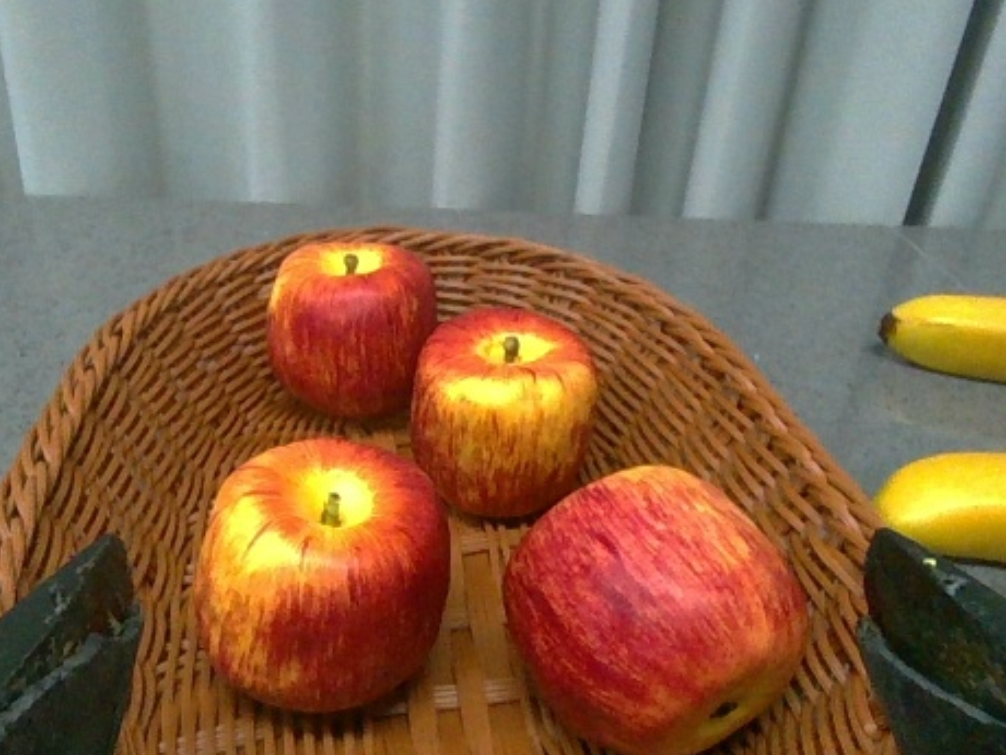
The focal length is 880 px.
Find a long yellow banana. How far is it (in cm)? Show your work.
Location: (989, 338)
Edges: (988, 380), (1003, 298)
Size in the image = √((1003 - 988)² + (380 - 298)²) = 83 px
Real size ≈ 4.2 cm
Depth = focal length · real size / size in the image = 880 · 4.2 / 83 = 44.5 cm
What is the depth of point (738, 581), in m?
0.198
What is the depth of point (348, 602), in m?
0.208
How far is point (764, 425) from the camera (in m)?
0.283
